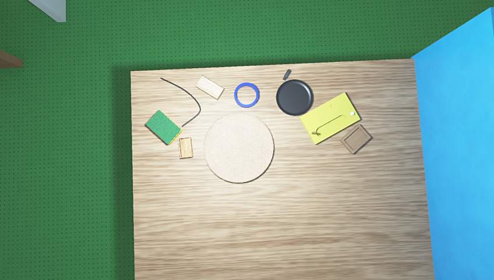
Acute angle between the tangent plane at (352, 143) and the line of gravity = 89°
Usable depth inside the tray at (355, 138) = 0.8 cm
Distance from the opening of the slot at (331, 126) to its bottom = 1.2 cm
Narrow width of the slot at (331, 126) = 4.0 cm
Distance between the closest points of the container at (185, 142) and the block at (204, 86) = 17.3 cm
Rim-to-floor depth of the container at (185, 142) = 2.1 cm
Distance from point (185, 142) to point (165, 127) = 9.3 cm
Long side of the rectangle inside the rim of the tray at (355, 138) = 7.6 cm
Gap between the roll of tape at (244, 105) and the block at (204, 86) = 4.1 cm
